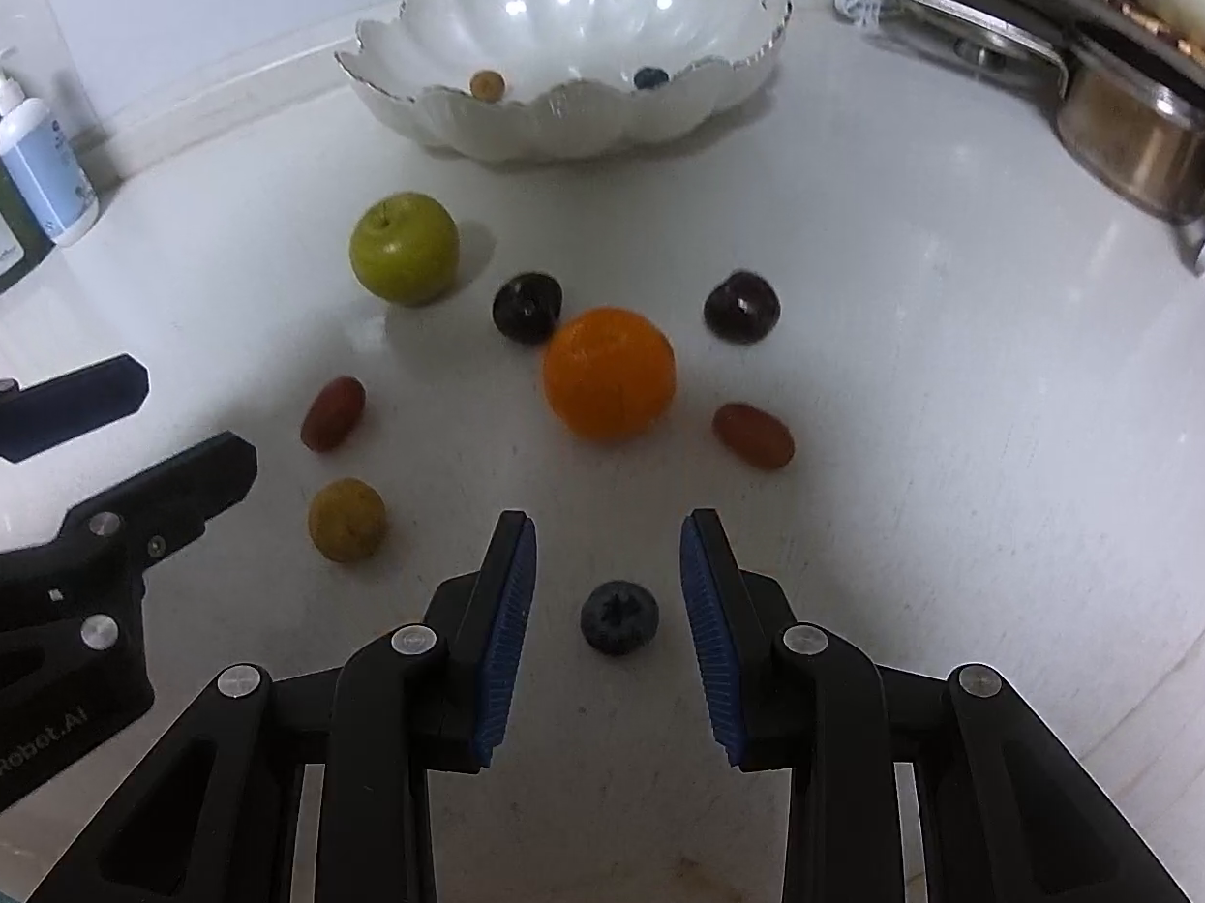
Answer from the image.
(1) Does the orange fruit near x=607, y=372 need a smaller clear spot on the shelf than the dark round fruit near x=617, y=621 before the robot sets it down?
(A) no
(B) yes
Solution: (A) no
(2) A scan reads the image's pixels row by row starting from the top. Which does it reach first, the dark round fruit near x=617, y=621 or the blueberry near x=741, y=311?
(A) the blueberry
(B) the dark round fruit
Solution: (A) the blueberry
